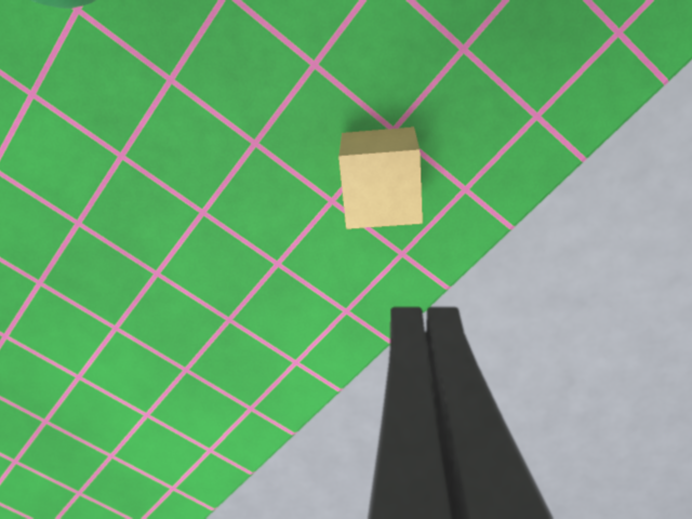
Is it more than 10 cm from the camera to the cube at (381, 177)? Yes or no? Yes
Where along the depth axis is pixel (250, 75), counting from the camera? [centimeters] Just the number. 20.4
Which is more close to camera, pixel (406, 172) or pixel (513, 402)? pixel (406, 172)
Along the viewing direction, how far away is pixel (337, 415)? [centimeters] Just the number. 136.2
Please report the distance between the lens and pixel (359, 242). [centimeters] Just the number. 23.3
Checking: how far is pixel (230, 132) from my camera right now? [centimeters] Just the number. 21.4
